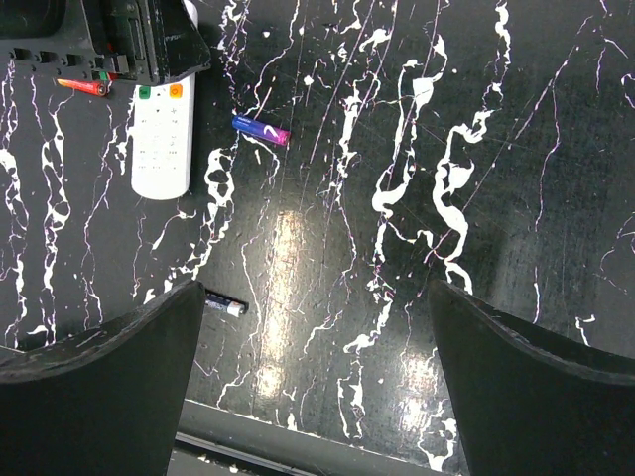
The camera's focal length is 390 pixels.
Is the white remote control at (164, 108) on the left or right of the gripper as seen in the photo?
Left
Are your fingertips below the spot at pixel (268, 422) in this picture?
No
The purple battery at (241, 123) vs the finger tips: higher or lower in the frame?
Higher
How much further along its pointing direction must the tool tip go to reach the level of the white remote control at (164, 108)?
6.9 inches
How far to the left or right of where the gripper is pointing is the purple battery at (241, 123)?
Left: 2.2 inches
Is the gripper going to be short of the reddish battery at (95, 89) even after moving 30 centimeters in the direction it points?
No
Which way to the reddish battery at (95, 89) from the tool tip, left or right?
Left
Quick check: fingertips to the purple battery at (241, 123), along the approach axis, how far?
6.5 inches
